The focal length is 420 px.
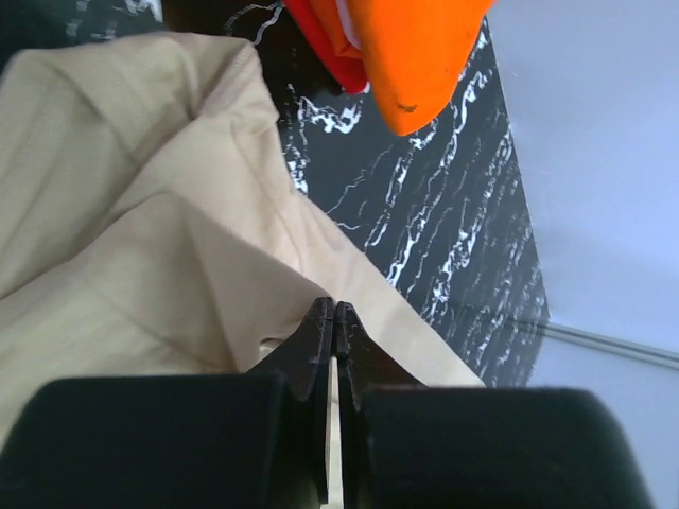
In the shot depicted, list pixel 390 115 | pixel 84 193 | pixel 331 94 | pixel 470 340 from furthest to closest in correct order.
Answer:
pixel 470 340 > pixel 331 94 > pixel 390 115 > pixel 84 193

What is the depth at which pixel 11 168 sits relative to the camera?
0.517 ft

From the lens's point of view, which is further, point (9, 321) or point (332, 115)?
point (332, 115)

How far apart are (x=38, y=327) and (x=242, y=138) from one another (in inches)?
4.89

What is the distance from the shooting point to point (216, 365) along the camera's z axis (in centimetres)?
23.1

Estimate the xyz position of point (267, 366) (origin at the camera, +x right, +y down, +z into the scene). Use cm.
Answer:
(-1.5, 2.2, 8.6)

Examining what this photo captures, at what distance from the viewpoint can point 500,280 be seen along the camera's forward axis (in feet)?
2.134

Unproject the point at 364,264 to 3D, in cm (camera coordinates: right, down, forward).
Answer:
(1.9, 0.5, 33.4)

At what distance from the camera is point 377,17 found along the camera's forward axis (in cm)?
19.4

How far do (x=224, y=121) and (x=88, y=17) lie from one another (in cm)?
6.6

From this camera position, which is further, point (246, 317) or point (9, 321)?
point (246, 317)

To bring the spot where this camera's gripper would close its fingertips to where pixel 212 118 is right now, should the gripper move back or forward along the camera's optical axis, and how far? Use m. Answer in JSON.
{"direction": "forward", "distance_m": 0.041}

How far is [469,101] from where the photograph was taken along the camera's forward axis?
460 mm

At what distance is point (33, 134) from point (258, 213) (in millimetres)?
108

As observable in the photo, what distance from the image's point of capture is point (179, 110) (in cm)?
19.6

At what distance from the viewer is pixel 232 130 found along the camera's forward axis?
20.3cm

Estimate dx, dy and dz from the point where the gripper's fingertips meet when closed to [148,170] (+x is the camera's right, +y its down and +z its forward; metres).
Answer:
(-0.085, -0.059, 0.036)

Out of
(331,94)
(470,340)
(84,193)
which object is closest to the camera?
(84,193)

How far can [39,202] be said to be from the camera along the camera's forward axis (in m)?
0.165

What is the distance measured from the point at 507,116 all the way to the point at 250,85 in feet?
1.530

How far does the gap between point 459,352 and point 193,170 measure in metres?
0.467

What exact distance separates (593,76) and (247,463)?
0.564 meters

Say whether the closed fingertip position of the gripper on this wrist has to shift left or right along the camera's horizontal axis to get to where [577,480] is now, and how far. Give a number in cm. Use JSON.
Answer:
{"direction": "right", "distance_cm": 1.9}

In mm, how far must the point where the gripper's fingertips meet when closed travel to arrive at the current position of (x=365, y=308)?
206

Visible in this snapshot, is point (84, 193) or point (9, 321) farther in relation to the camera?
point (84, 193)

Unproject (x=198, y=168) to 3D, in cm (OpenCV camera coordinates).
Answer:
(-6.9, -4.4, 20.1)

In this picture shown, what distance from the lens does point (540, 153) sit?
591mm
